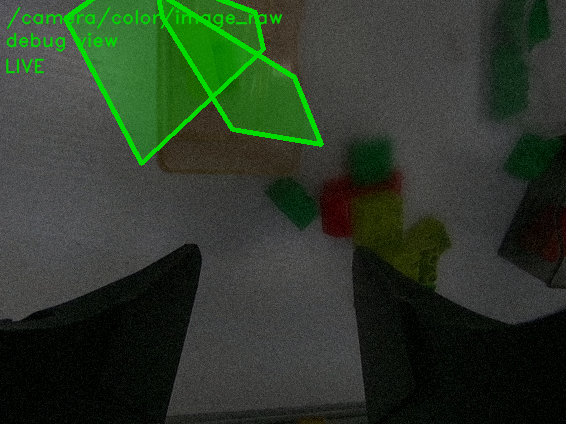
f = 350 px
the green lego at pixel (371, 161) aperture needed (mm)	34
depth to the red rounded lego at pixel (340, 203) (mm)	253
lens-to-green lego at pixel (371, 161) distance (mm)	266
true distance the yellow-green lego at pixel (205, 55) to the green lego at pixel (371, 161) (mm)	140
